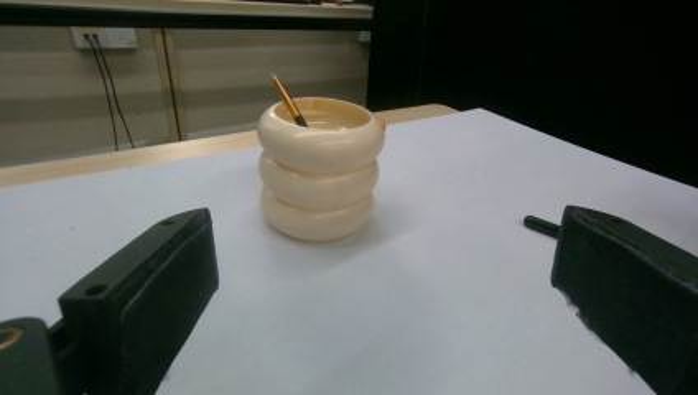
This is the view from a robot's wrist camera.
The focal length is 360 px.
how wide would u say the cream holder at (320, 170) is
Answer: 9.6 cm.
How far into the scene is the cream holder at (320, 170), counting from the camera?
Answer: 26.3 cm.
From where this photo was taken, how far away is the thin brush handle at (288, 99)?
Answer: 29.6 cm.
